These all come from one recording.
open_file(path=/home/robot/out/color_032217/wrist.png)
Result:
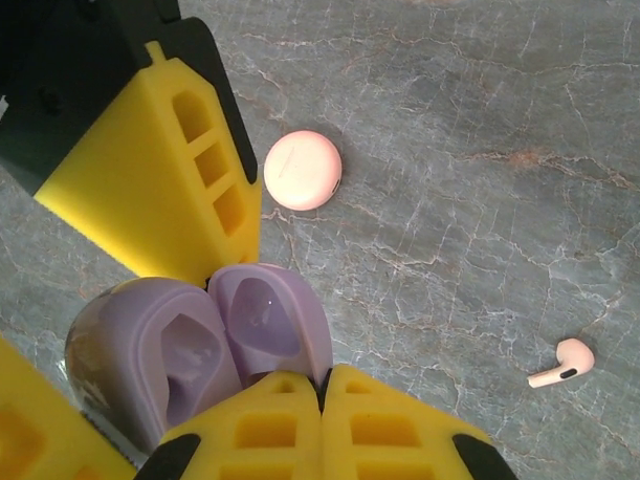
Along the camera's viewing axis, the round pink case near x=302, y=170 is 9.7 inches out.
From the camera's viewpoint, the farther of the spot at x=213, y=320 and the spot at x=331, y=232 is the spot at x=331, y=232.
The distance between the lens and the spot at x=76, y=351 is 2.9 inches.
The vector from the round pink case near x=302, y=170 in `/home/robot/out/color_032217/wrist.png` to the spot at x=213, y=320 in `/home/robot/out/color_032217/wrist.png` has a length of 6.9 inches.
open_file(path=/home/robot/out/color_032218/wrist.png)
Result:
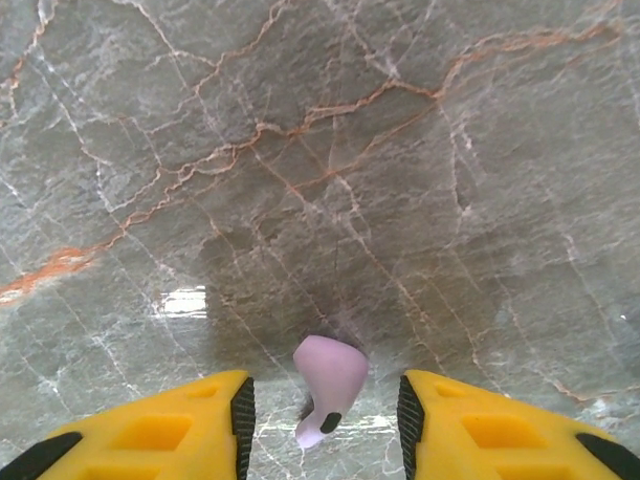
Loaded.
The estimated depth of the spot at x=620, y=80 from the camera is 2.8 inches.
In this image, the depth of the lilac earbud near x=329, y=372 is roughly 3.5 inches.
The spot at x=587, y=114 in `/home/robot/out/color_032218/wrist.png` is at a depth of 2.9 inches.
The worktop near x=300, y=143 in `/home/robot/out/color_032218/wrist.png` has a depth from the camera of 3.1 inches.
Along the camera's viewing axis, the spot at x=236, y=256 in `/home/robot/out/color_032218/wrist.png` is 3.5 inches out.
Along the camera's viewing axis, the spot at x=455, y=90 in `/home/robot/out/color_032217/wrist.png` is 9.4 inches out.
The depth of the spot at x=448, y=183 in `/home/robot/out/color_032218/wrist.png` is 3.1 inches.
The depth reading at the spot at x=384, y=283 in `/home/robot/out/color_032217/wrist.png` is 9.5 inches.
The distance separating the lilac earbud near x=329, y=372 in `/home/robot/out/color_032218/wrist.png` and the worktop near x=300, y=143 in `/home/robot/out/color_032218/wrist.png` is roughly 1.9 inches.
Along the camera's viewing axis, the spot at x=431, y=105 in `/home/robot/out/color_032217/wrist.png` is 9.5 inches out.
